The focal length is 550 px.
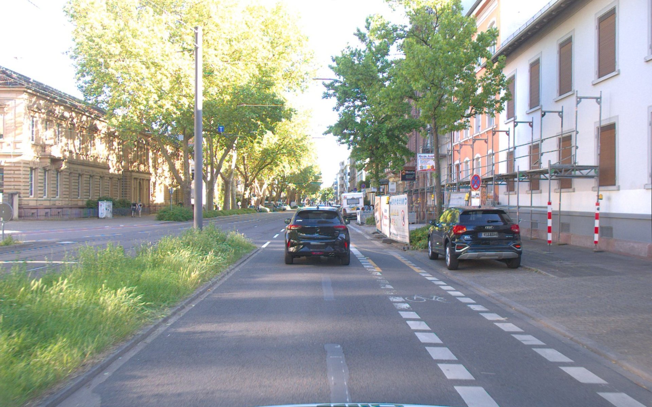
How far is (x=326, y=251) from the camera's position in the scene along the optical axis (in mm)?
13329

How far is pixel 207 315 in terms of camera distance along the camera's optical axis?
752 centimetres

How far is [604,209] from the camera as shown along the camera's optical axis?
16802mm

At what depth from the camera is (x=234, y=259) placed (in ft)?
46.0

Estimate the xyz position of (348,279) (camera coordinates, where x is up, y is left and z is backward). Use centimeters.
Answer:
(-158, -36, -1143)

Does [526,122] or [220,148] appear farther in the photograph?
[220,148]

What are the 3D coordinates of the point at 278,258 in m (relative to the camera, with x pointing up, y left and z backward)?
(-1.57, 1.47, -15.33)

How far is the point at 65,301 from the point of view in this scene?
6.03 m

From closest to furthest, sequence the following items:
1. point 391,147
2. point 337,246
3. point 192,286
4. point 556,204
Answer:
point 192,286 → point 337,246 → point 556,204 → point 391,147

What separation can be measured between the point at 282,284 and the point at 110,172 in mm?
57295

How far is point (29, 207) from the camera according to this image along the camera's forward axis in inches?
1749

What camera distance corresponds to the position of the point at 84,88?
47360 mm

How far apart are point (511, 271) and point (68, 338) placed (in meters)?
10.3

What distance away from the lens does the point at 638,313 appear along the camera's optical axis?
800 cm

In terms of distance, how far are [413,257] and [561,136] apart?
7.38 meters

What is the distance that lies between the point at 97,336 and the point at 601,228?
48.7 ft

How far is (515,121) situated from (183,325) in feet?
68.7

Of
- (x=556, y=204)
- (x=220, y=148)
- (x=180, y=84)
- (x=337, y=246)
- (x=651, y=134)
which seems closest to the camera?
(x=337, y=246)

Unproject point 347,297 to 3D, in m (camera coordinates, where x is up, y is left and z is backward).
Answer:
(-1.57, -0.28, -9.28)

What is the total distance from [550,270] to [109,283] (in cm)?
950

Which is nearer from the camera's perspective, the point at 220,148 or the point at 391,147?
the point at 391,147

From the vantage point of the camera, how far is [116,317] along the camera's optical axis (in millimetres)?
6001

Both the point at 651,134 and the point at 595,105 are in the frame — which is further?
the point at 595,105
